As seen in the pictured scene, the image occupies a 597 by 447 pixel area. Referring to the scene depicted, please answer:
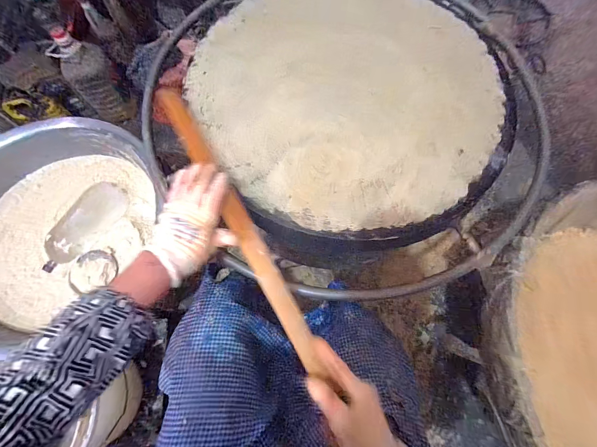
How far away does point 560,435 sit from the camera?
0.62 m

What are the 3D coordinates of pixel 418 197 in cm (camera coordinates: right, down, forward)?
(20.3, -4.5, 48.7)

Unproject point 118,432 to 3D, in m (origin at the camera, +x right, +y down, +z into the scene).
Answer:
(-0.400, 0.464, 0.638)

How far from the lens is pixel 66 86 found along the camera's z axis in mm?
1017

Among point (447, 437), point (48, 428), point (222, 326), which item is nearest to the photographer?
point (48, 428)

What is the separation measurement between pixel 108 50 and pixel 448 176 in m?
1.20

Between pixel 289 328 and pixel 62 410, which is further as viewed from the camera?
pixel 289 328

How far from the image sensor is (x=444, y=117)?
552mm

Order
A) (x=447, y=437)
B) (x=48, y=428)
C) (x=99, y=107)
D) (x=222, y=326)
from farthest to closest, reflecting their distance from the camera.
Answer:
(x=99, y=107) → (x=447, y=437) → (x=222, y=326) → (x=48, y=428)

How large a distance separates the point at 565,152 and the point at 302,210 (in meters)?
1.14

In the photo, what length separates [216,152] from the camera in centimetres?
50.2

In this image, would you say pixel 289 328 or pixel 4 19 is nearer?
pixel 289 328

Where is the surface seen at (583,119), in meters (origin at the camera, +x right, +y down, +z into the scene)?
(0.964, -0.354, 0.974)

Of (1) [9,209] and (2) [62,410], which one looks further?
(1) [9,209]

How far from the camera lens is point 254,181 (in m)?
0.49

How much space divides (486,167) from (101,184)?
0.86 metres

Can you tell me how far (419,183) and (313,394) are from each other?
1.205ft

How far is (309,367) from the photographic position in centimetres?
35.9

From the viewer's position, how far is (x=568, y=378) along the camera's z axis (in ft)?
2.06

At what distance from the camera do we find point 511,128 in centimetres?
54.4

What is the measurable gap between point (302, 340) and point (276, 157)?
30.4cm

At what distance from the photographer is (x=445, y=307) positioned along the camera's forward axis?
0.94 metres

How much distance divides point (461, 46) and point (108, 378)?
0.83 m
